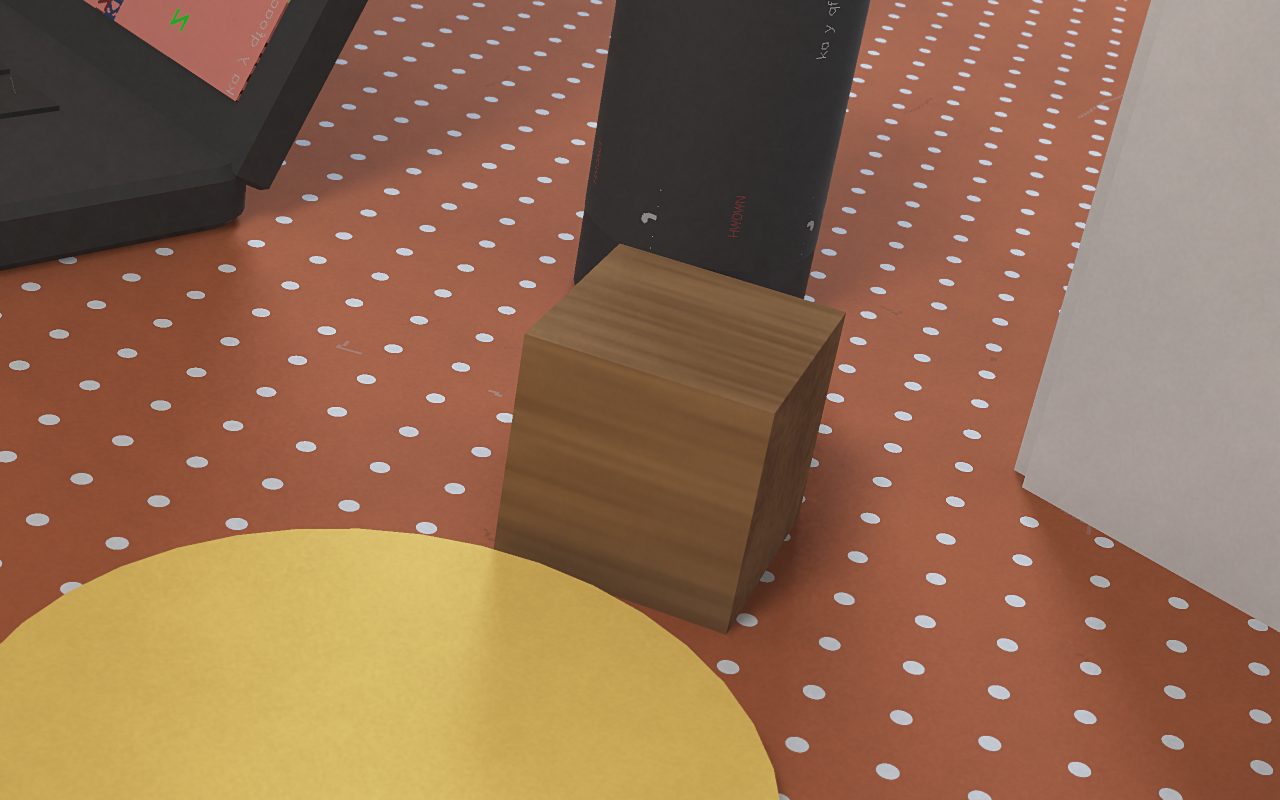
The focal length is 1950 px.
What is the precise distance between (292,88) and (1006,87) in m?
0.213

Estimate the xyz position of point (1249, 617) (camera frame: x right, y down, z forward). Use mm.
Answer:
(91, 32, 291)

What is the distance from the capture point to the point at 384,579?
0.258 meters

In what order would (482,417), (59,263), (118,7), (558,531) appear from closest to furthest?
(558,531) < (482,417) < (59,263) < (118,7)

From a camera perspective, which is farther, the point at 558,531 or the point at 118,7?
the point at 118,7

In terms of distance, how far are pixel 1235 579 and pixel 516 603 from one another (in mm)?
110

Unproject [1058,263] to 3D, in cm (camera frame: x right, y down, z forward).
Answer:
(8.5, -2.8, 39.7)

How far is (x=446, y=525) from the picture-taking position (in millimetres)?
278

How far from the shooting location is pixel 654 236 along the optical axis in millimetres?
331

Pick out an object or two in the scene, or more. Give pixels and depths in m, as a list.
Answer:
- cube (665,433): 0.256 m

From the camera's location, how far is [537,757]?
231mm

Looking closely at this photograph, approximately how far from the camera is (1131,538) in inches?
11.90

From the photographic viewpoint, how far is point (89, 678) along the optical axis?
23.1cm

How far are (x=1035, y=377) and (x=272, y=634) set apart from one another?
0.528ft

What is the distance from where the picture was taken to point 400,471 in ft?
0.948

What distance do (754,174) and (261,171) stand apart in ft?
0.295

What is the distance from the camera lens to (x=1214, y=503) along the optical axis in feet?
0.953

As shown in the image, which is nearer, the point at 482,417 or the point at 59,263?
the point at 482,417
